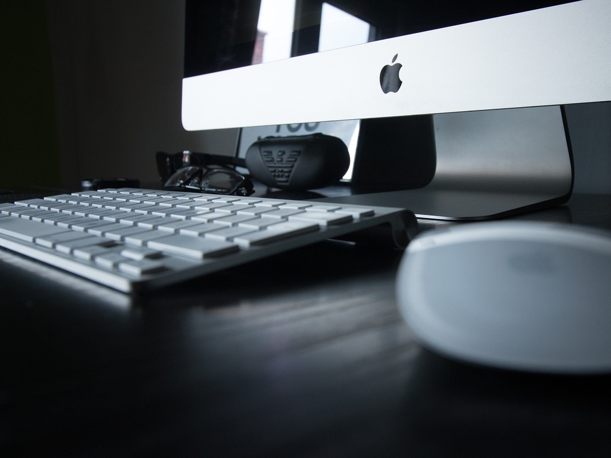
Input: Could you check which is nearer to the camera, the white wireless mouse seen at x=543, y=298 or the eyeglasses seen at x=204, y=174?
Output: Looks like the white wireless mouse.
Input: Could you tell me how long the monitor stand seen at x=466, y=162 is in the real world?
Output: close to 21.4 centimetres
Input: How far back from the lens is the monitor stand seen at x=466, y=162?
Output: Close to 55.4 centimetres.
